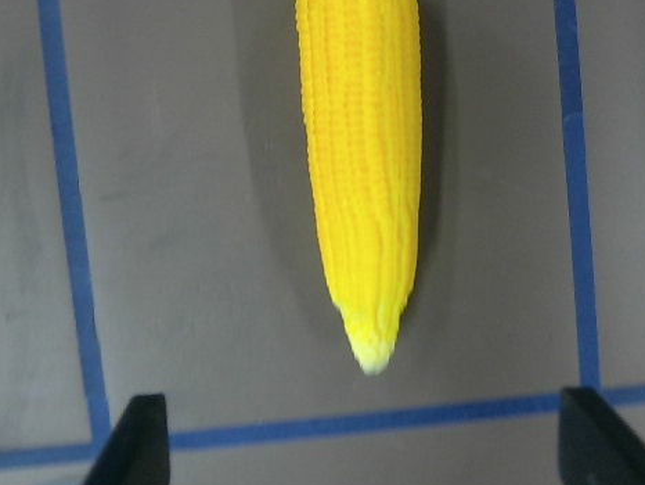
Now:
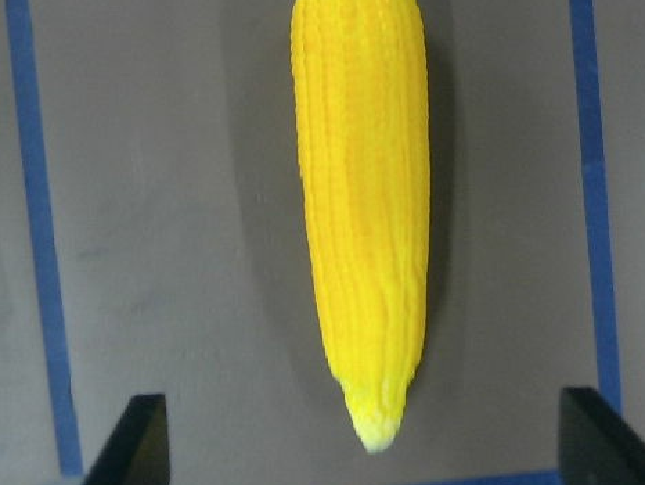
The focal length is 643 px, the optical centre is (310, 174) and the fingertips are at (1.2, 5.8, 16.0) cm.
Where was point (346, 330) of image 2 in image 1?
[345, 259]
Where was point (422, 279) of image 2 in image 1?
[414, 213]
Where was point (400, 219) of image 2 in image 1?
[395, 158]
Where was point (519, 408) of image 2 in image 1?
[504, 337]
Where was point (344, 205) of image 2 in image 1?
[343, 145]
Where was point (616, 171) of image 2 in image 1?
[594, 122]
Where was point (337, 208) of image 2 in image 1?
[337, 148]
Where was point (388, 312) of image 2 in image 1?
[383, 242]
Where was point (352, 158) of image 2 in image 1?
[351, 103]
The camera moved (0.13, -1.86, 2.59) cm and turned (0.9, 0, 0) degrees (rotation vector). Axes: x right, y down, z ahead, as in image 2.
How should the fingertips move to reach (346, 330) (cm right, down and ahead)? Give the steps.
Match in image 1: (345, 259)
Lens distortion: small
Without the rotation = (345, 259) rotated by (-0.9, 0, 0) degrees = (345, 269)
Parallax in y = 269 − 330 = -61 px
Pixels from centre = 269 − 174 = 95 px
Depth = (focal length × move down − pixels from centre × move ahead) / parallax = (643 × (-1.86) − 95 × 2.59) / (-61) = (-1195.98 − 246.05) / (-61) = -1442.03 / (-61) = 23.6 cm
Right of the camera = (x − centre x) × depth / focal length = (346 − 310) × 23.6 / 643 = 1.3 cm
Down from the camera = (y − centre y) × depth / focal length = (330 − 174) × 23.6 / 643 = 5.7 cm
From the fingertips = (right, down, depth) − fingertips = (1.3, 5.7, 23.6) − (1.2, 5.8, 16.0) = (0.1, -0.1, 7.6) cm
If I closed now, would that point be between the fingertips? no
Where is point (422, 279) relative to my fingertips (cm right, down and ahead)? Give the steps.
Match in image 1: (414, 213)
Lens distortion: small
Without the rotation = (414, 213) rotated by (-0.9, 0, 0) degrees = (414, 223)
Parallax in y = 223 − 279 = -56 px
Pixels from centre = 223 − 174 = 49 px
Depth = (focal length × move down − pixels from centre × move ahead) / parallax = (643 × (-1.86) − 49 × 2.59) / (-56) = (-1195.98 − 126.91) / (-56) = -1322.89 / (-56) = 23.6 cm
Right of the camera = (x − centre x) × depth / focal length = (422 − 310) × 23.6 / 643 = 4.1 cm
Down from the camera = (y − centre y) × depth / focal length = (279 − 174) × 23.6 / 643 = 3.9 cm
From the fingertips = (right, down, depth) − fingertips = (4.1, 3.9, 23.6) − (1.2, 5.8, 16.0) = (2.9, -1.9, 7.6) cm
If I closed now, would that point be between the fingertips? no
